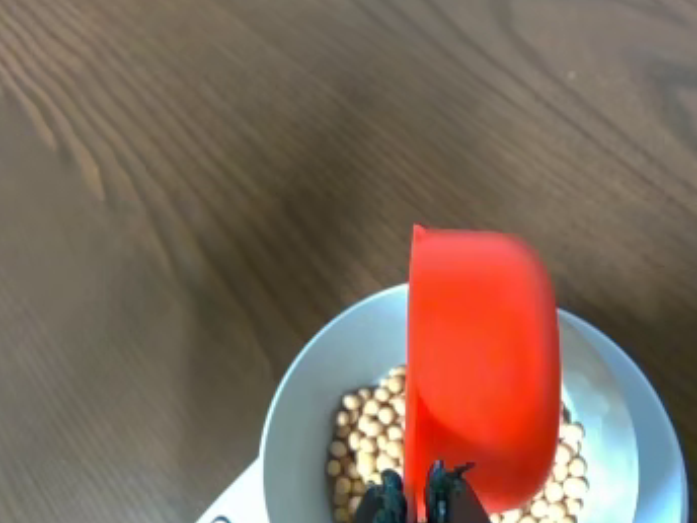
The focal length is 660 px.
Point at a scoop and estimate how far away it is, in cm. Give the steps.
Position in the image: (481, 355)
Edges: (404, 374), (560, 374)
Span in pixels = 560 - 404 = 156 px
Physical span ≈ 3.0 cm
Distance from the camera = focal length × physical span / span in pixels = 660 × 3.0 / 156 = 12.7 cm
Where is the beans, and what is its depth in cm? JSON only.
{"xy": [363, 446], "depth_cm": 24.7}
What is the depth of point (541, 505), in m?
0.231
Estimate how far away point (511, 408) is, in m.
0.121
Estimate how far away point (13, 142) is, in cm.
42.8
